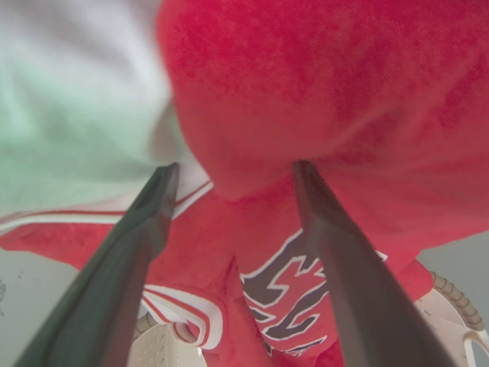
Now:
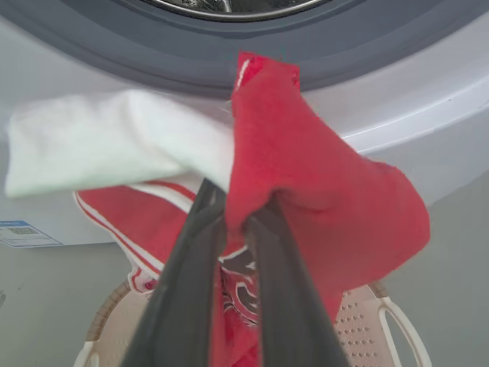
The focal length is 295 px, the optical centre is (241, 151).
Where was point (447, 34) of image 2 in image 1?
out of view
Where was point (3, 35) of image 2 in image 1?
out of view
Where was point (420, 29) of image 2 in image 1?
out of view
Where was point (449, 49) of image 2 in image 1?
out of view
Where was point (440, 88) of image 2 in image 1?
out of view
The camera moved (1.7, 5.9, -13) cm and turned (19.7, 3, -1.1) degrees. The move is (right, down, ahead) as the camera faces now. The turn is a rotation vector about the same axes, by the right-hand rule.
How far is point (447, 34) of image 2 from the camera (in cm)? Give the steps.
In image 1: out of view, so can't triangulate
Estimated depth ≈ 18.1 cm
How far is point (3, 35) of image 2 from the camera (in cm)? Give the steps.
In image 1: out of view, so can't triangulate
Estimated depth ≈ 16.7 cm
